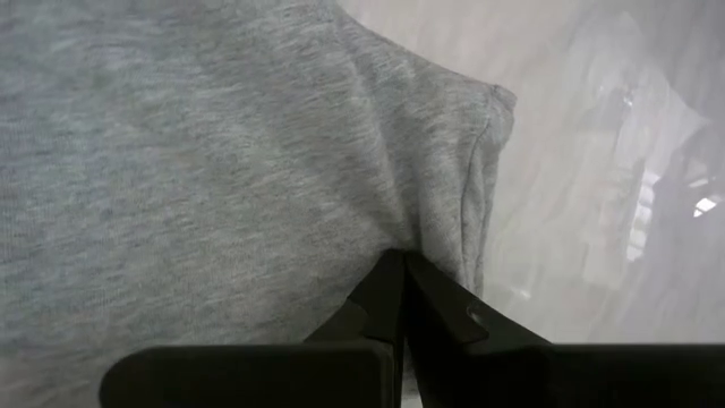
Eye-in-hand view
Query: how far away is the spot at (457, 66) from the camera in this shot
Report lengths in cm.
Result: 10.8 cm
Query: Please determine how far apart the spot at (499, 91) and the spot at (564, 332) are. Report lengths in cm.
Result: 7.8 cm
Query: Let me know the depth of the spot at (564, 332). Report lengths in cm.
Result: 11.5 cm
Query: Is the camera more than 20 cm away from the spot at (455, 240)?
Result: no
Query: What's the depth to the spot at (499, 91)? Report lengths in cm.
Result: 10.7 cm
